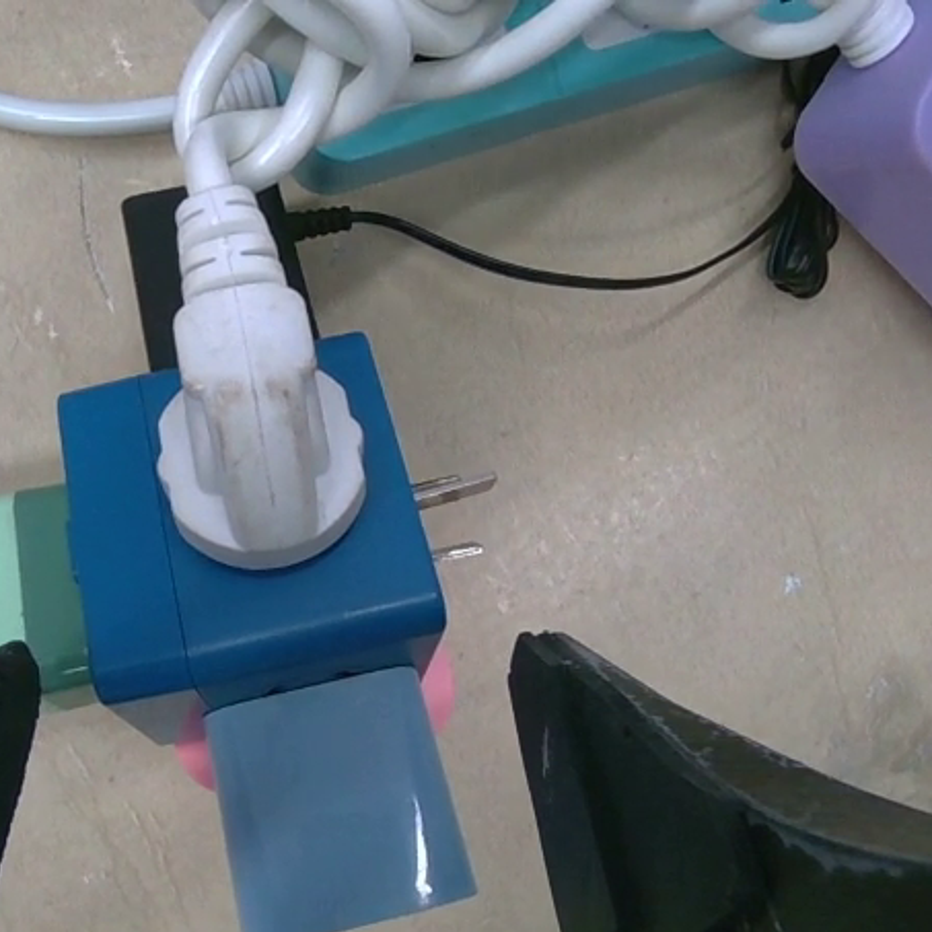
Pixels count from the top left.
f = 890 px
What lateral direction in this image must the long pale blue power strip at pixel (628, 62) travel to become aligned with the gripper?
(A) left (B) right
A
Looking at the picture, would you say the long pale blue power strip at pixel (628, 62) is left or right of the white plug at pixel (260, 431)?
(A) right (B) left
A
Assess: does a 0.09m forward motion of the gripper take the fingertips past the long pale blue power strip at pixel (628, 62)?
(A) Yes (B) No
B
